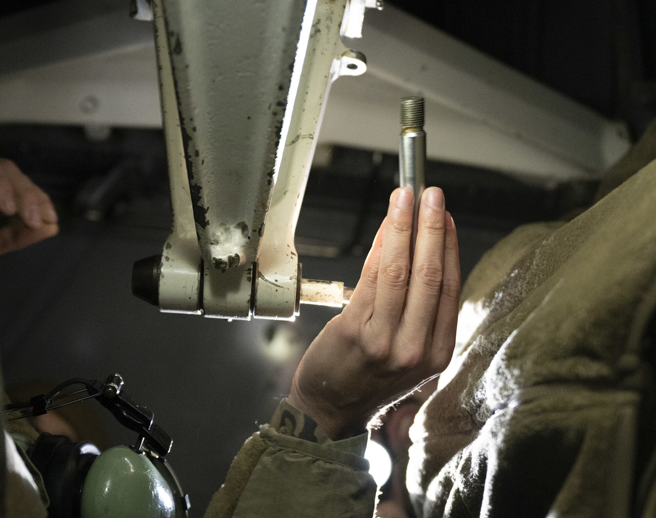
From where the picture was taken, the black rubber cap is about 0.585 m away.
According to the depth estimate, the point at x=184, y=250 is 0.583 m from the camera.
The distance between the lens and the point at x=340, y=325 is 0.628 m.
